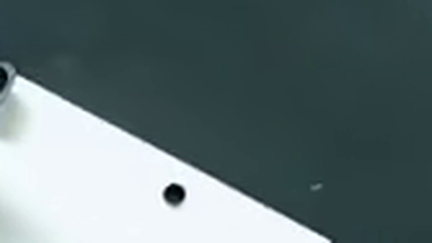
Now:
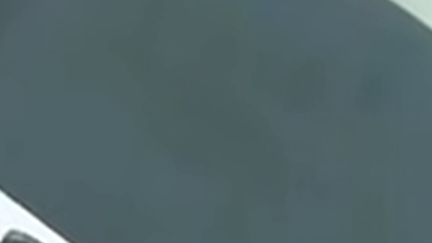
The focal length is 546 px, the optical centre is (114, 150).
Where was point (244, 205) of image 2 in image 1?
[121, 13]
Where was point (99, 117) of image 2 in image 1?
out of view
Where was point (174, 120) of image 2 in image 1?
out of view
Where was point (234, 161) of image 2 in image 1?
out of view
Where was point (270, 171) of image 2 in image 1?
out of view
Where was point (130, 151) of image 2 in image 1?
out of view
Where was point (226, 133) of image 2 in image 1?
out of view
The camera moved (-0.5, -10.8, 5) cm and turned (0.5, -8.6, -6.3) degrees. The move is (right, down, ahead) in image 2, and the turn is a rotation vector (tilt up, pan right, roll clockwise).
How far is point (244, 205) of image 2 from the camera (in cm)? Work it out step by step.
Same point in image 1: (121, 13)
Lens distortion: small
Without the rotation = (121, 13) rotated by (-0.5, 8.6, 6.3) degrees = (219, 22)
Disparity in y = 22 - 205 = -183 px
Pixels from centre = 22 - 150 = -128 px
Depth = (focal length · move down - pixels from centre · move ahead) / disparity = (546 · (-10.8) - (-128) · 5) / (-183) = (-5896.8 - (-640)) / (-183) = -5256.8 / (-183) = 28.7 cm
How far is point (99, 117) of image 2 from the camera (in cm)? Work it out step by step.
Same point in image 1: out of view, so can't triangulate
Depth by eye ≈ 30.0 cm
